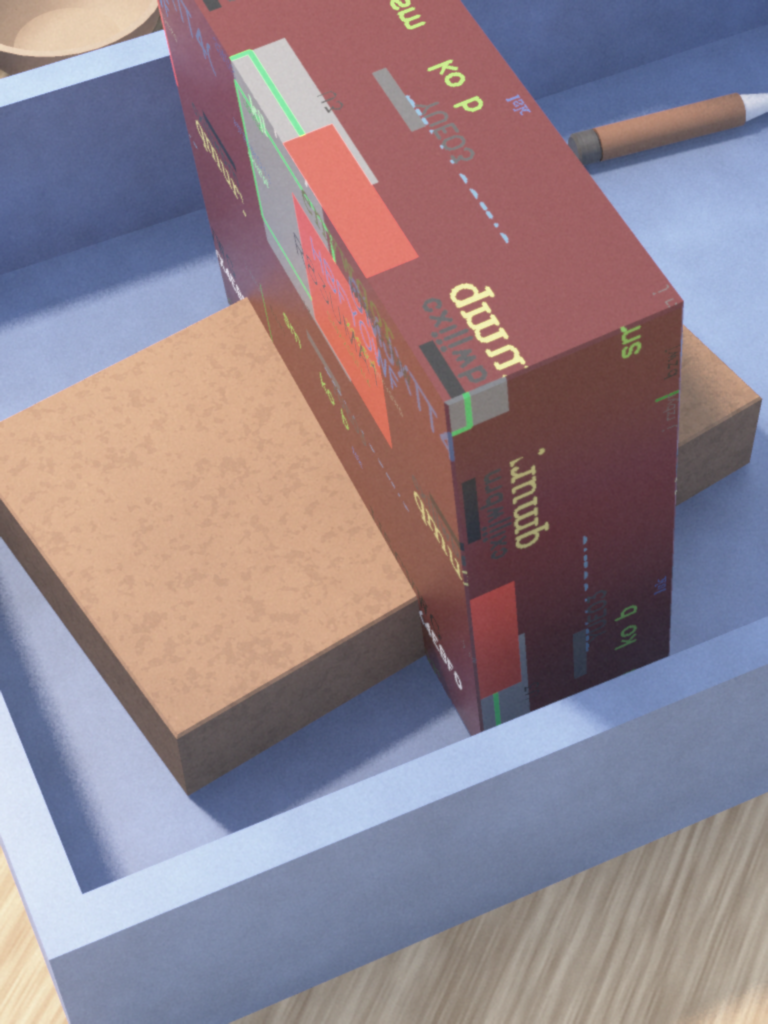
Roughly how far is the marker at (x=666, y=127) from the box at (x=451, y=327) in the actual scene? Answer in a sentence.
Measured in 3D, the distance from the marker at (x=666, y=127) to the box at (x=451, y=327) is 0.298 metres.
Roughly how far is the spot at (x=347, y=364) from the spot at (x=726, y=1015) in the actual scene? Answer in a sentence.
Measured in 3D, the distance from the spot at (x=347, y=364) to the spot at (x=726, y=1015) is 0.201 metres.
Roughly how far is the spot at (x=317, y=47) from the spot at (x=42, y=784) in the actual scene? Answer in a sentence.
Measured in 3D, the distance from the spot at (x=317, y=47) to the spot at (x=42, y=784) is 0.223 metres.
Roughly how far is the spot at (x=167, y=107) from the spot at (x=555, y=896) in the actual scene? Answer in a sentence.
Measured in 3D, the distance from the spot at (x=167, y=107) to the spot at (x=555, y=896) is 0.296 metres.
